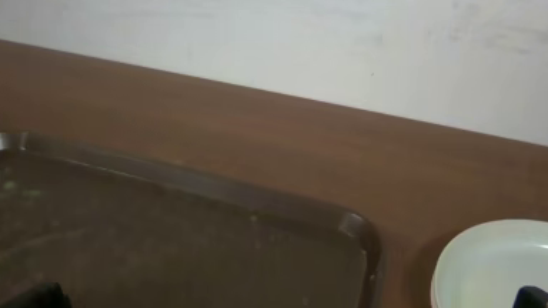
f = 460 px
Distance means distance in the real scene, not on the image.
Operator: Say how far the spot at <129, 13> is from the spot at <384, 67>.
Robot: 38.3 centimeters
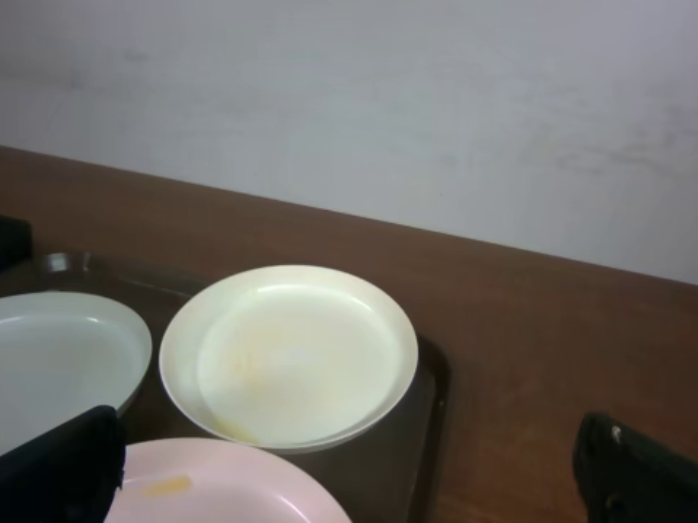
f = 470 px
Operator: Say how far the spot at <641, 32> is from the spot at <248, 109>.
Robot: 46.8 centimeters
